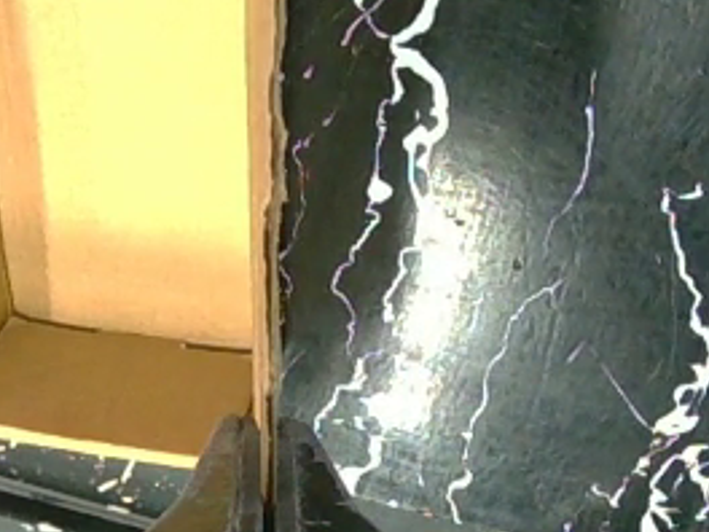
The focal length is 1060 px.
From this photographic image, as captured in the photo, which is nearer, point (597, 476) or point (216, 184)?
point (216, 184)

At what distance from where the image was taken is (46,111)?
29.2 centimetres

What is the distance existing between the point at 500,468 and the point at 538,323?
51mm

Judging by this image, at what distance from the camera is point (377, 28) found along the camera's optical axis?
0.295m

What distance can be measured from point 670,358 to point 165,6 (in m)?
0.176

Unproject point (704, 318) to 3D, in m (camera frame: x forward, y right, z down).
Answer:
(0.310, 0.101, 0.015)

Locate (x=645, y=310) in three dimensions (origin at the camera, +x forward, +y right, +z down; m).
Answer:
(0.311, 0.084, 0.013)

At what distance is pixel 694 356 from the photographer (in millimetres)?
314

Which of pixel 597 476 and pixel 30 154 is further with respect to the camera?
pixel 597 476

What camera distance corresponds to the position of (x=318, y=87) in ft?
0.992

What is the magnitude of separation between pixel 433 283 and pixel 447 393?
3.6cm

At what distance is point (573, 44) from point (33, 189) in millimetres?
158

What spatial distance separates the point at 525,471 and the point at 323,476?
9.01 inches

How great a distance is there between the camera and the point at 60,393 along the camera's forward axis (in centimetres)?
30.2

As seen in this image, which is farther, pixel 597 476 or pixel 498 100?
pixel 597 476

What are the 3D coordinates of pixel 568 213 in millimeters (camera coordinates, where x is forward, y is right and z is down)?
(305, 60, -15)

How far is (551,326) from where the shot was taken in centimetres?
31.7

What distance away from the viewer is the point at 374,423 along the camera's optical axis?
13.16 inches

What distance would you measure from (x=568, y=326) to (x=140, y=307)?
0.128m

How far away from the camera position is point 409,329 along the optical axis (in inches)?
12.70

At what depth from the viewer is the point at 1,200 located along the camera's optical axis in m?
0.307
